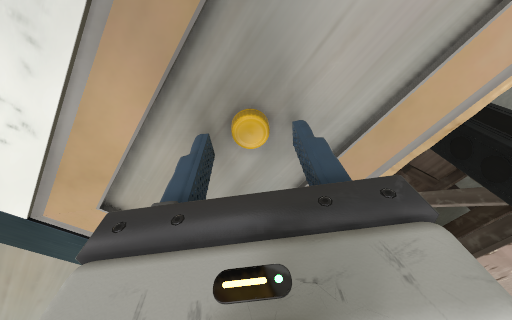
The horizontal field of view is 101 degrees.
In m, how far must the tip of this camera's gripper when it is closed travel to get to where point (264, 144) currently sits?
0.03

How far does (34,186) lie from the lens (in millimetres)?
189

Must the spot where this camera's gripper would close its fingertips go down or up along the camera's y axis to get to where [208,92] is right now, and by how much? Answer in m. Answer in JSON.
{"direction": "up", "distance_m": 0.035}

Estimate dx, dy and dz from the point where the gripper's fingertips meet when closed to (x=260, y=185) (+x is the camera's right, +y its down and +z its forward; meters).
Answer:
(0.008, 0.042, 0.053)

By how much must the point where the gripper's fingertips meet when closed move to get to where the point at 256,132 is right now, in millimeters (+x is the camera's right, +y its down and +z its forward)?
(3, -5, 5)

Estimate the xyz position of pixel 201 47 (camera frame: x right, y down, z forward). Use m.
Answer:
(-0.037, -0.077, 0.144)

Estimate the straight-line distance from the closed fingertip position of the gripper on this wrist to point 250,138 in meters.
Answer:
0.008

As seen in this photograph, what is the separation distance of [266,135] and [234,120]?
0.092ft

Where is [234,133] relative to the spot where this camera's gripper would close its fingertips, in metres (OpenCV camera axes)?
(-0.014, -0.005, 0.004)

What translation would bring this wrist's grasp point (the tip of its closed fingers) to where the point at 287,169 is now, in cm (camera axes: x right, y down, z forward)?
(3.4, 2.6, 4.3)

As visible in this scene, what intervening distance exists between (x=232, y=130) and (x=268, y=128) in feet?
0.09

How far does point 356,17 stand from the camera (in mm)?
139

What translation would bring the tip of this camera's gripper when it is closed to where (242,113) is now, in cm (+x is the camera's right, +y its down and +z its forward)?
(-0.8, -2.0, 0.2)

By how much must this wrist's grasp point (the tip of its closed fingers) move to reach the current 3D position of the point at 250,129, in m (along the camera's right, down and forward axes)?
(-0.001, -0.008, 0.003)

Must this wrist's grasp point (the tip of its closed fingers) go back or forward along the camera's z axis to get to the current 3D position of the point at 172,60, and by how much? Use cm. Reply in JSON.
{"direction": "back", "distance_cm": 2.3}

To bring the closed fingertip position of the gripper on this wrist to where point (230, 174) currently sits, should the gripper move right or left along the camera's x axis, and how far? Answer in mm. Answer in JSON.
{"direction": "left", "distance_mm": 22}

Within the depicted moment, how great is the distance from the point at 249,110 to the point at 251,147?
0.03 m

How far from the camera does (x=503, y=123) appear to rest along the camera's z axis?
0.50 metres

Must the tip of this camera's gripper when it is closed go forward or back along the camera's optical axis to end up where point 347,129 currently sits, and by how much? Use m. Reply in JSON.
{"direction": "forward", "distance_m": 0.021}

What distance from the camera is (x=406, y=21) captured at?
0.464 ft
